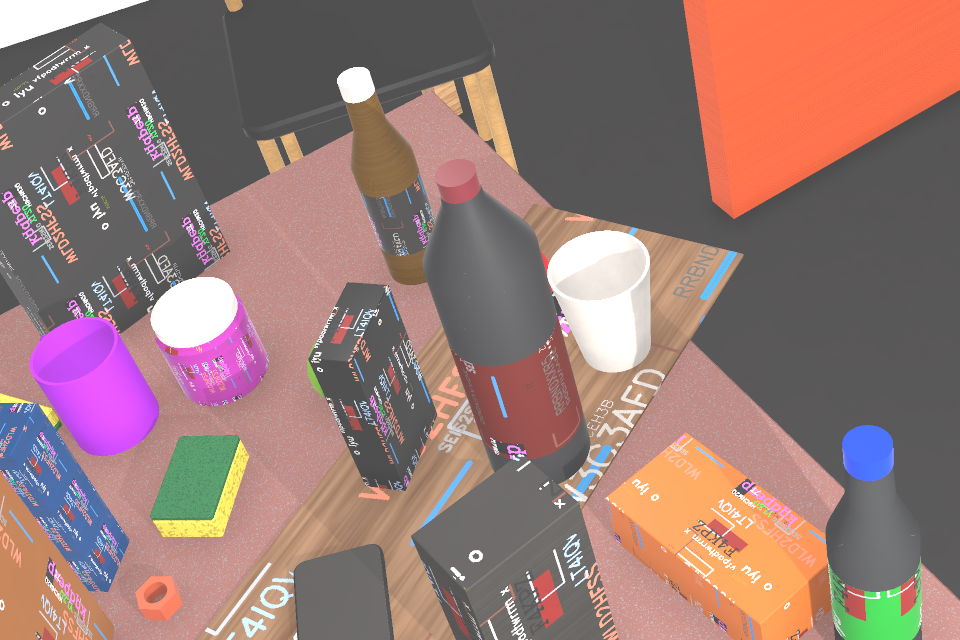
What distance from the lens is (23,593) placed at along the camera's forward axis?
41.46 inches

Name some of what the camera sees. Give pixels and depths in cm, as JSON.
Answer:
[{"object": "box", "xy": [96, 189], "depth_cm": 137.2}, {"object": "cup", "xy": [601, 276], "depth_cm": 128.3}]

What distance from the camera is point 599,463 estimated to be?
1.209 meters

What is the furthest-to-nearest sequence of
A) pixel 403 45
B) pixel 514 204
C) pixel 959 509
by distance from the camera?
pixel 403 45 → pixel 959 509 → pixel 514 204

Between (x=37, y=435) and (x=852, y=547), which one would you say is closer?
(x=852, y=547)

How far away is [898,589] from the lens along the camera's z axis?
94.2 centimetres

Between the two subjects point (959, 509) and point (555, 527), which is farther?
point (959, 509)

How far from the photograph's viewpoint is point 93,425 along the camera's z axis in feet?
4.323

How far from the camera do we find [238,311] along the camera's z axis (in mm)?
1326

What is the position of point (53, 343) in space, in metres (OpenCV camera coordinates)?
(-0.394, 0.022, 1.337)

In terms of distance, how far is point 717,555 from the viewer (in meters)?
1.054

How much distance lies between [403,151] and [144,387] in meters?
0.327

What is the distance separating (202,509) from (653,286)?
45.4 cm

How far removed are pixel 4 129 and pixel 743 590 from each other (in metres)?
0.751

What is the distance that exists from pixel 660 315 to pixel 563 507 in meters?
0.390

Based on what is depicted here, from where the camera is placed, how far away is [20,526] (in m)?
1.070

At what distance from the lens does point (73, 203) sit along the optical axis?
136.1 cm

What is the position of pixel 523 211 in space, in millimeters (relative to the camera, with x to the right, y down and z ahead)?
(44, -109, 1458)
